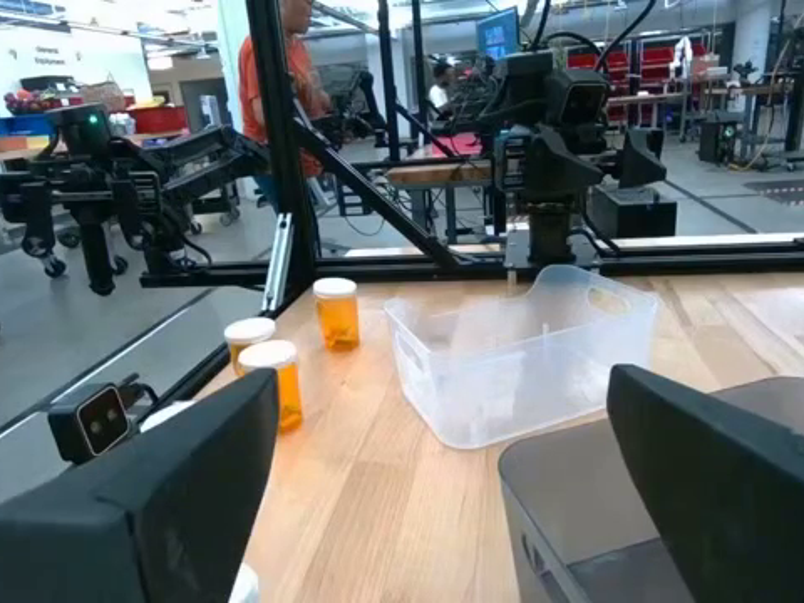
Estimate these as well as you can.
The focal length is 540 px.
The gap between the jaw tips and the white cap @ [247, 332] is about 0.391 metres.
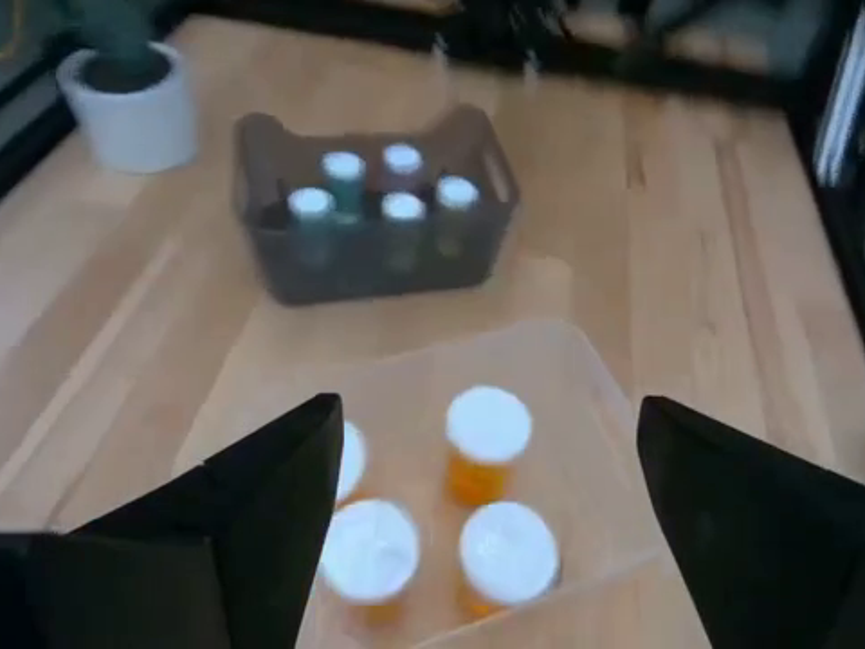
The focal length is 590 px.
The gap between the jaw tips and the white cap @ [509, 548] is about 0.193 metres.
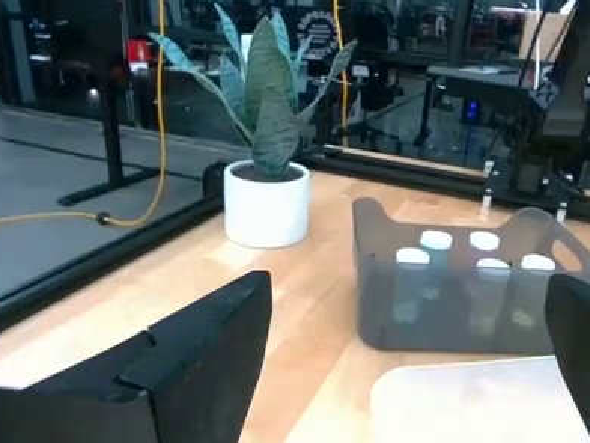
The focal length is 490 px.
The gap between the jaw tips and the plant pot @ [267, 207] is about 0.446 metres.
